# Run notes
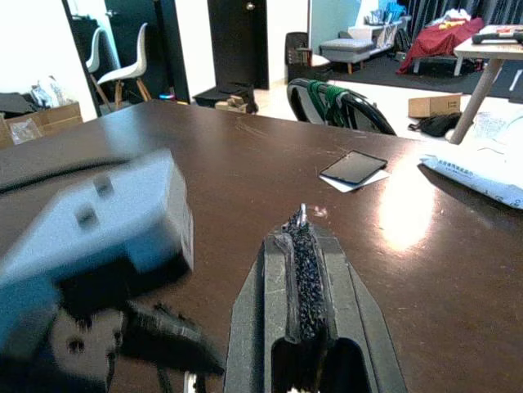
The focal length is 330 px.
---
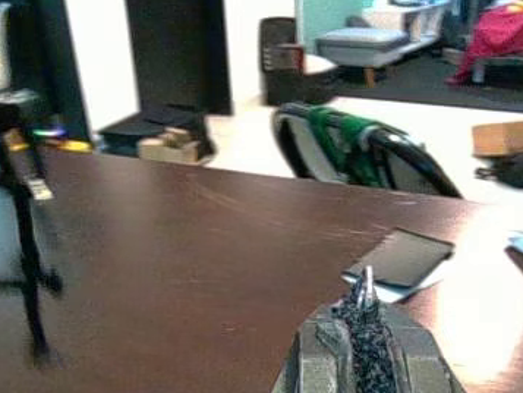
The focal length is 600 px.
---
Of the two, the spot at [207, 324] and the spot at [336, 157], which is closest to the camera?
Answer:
The spot at [207, 324]
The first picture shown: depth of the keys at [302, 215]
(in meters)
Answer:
0.109 m
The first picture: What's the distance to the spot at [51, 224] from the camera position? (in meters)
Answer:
0.115 m
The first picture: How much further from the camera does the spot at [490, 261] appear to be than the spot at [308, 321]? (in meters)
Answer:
0.223 m
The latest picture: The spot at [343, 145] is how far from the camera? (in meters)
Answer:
0.772 m
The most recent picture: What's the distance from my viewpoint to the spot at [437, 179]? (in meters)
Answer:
0.703 m
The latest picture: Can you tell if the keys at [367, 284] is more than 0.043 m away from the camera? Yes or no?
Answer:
Yes
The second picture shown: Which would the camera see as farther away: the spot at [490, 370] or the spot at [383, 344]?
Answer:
The spot at [490, 370]
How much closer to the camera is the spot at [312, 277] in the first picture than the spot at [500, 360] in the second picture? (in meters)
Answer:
0.261 m
